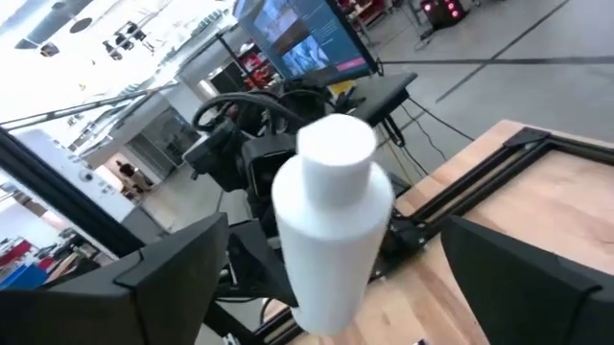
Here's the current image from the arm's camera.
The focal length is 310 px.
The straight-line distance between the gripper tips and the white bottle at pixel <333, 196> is 11 millimetres.
